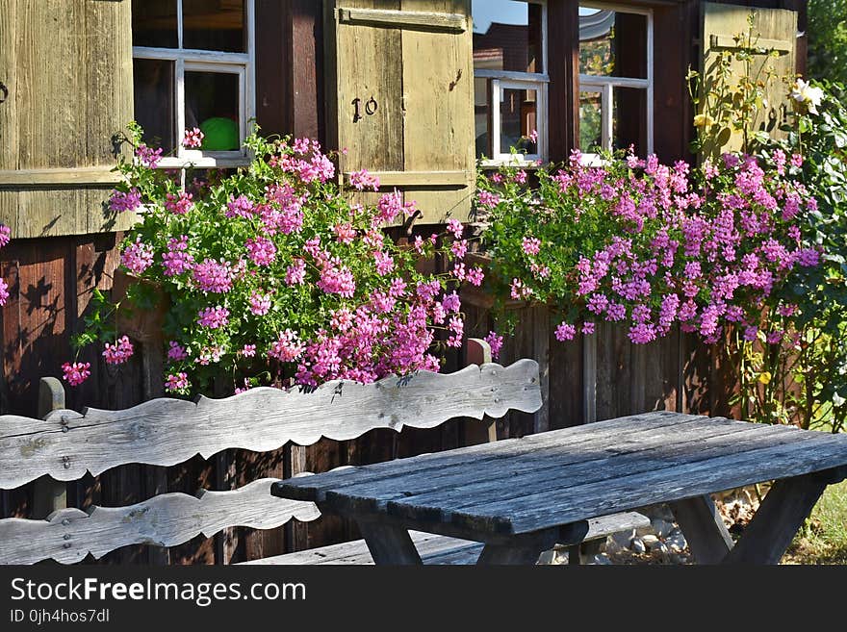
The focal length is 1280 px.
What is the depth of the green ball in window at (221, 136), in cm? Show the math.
Edge pixels: (199, 129), (238, 129)
Actual size ≈ 14.9 cm
Size in pixels = 238 − 199 = 39 px
Depth = focal length × actual size ÷ size in pixels = 1280 × 14.9 ÷ 39 = 489.0 cm
